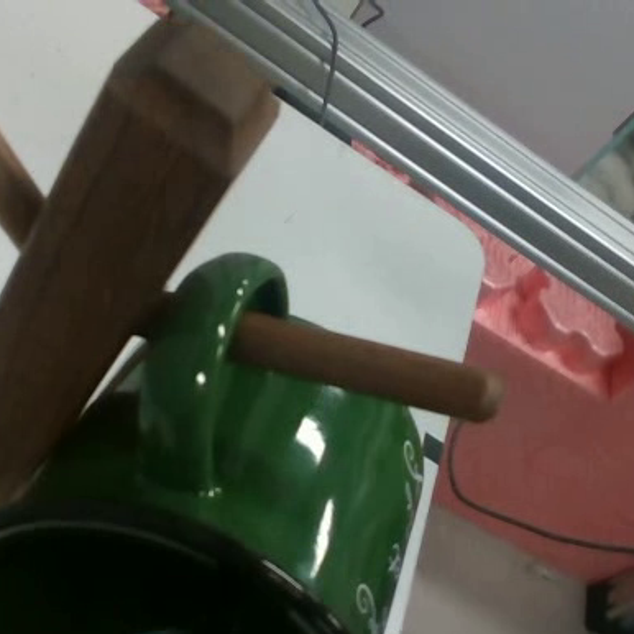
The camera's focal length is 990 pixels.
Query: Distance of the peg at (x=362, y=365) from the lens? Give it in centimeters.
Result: 17.0cm
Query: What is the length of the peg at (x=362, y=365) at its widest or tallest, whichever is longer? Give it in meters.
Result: 0.048m
